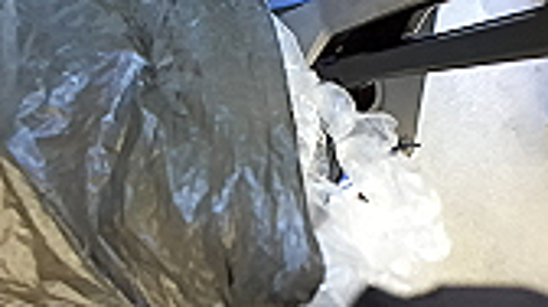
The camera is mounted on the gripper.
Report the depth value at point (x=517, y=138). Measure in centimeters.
roughly 116.6 cm
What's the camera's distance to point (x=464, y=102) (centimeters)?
roughly 104.2 cm
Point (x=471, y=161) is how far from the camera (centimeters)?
roughly 108.8 cm
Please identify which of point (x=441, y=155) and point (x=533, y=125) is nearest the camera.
point (x=441, y=155)
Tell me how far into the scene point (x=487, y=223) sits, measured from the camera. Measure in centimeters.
roughly 116.3 cm
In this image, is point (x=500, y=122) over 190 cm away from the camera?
no
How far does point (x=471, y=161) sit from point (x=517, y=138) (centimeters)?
roughly 26.1 cm
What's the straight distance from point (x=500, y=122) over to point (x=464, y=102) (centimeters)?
roughly 21.2 cm
